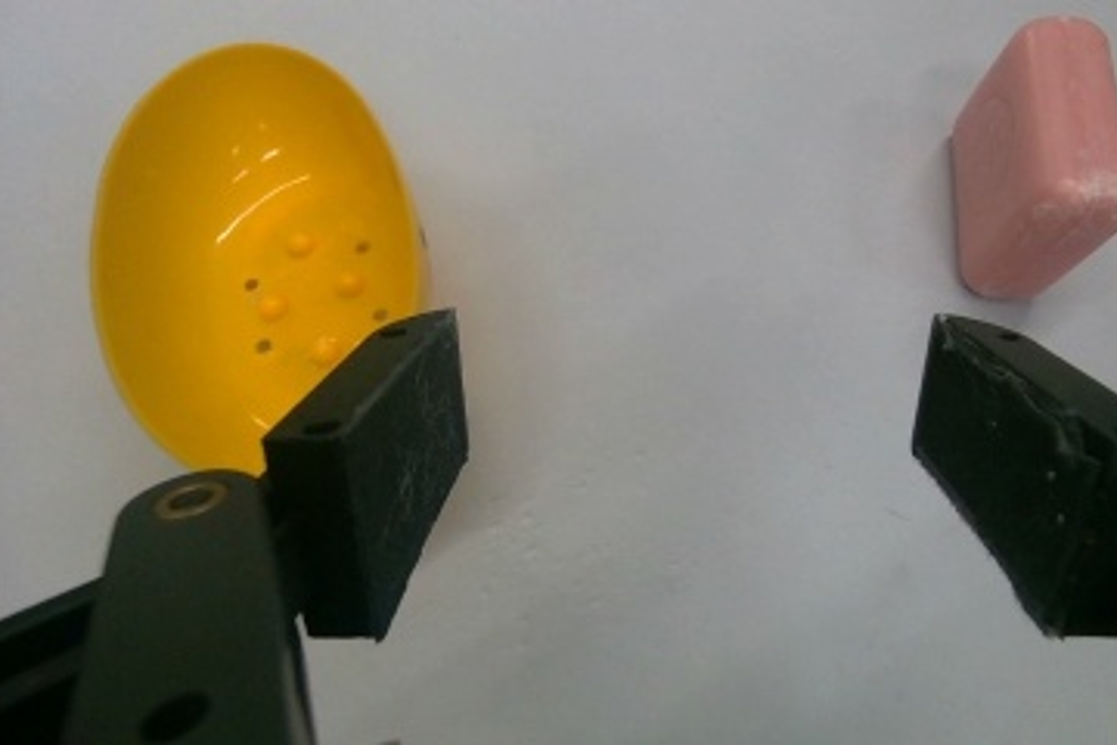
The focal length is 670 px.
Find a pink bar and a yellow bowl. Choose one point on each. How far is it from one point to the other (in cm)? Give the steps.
Pink bar: pixel (1037, 144), depth ≈ 19.5 cm
Yellow bowl: pixel (259, 256), depth ≈ 19.0 cm
Difference in the image plane ≈ 22.7 cm
Depth difference = 19.5 - 19.0 = 0.5 cm
Total distance = sqrt(difference in the image plane^2 + depth difference^2) = sqrt(22.7^2 + 0.5^2) = 22.7 cm
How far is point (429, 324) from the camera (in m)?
0.10
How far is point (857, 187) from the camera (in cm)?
24.6
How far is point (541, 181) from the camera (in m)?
0.24
